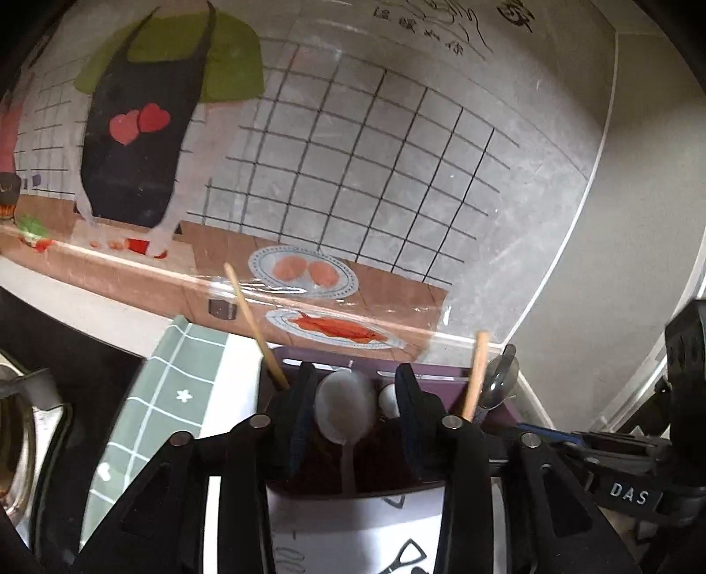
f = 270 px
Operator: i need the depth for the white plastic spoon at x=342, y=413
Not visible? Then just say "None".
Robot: 0.137 m
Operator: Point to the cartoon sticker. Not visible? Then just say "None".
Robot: x=309, y=177
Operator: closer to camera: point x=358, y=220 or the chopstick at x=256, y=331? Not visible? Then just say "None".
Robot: the chopstick at x=256, y=331
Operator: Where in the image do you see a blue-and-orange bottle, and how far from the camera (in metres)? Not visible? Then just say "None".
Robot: None
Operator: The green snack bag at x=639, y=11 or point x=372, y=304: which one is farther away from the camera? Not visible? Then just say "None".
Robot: None
